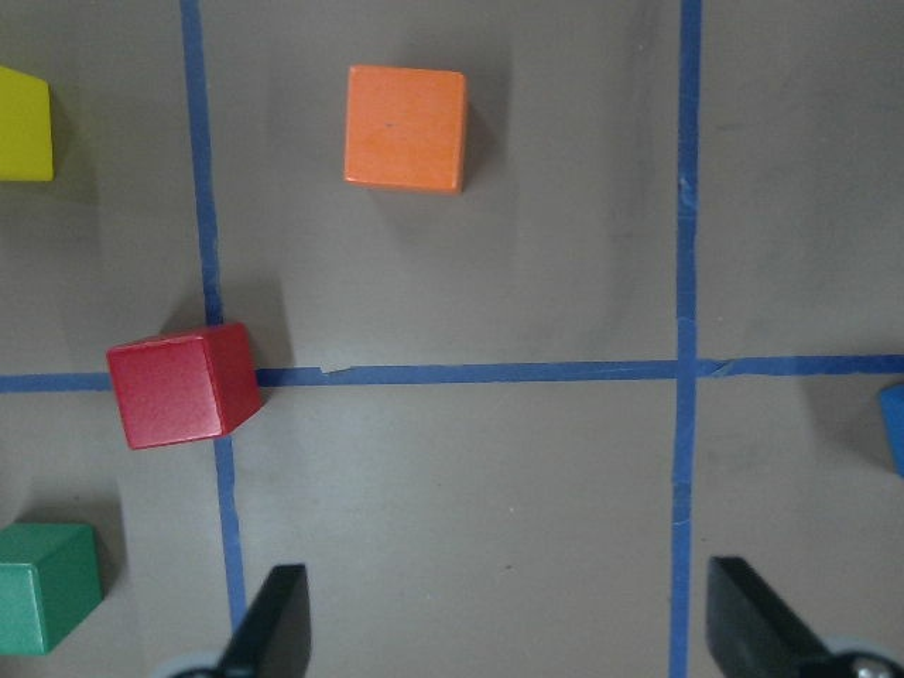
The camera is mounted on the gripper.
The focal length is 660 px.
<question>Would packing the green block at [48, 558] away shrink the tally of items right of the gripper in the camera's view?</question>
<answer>No.</answer>
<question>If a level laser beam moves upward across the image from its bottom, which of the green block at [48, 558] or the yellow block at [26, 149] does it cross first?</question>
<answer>The green block.</answer>
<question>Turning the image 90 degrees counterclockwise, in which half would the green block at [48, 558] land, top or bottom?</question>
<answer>Bottom.</answer>
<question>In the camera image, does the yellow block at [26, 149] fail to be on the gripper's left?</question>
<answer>No.</answer>
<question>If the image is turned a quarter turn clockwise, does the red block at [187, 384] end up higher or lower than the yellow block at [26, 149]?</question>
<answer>Lower.</answer>
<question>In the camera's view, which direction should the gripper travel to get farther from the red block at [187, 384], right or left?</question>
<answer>Right.</answer>
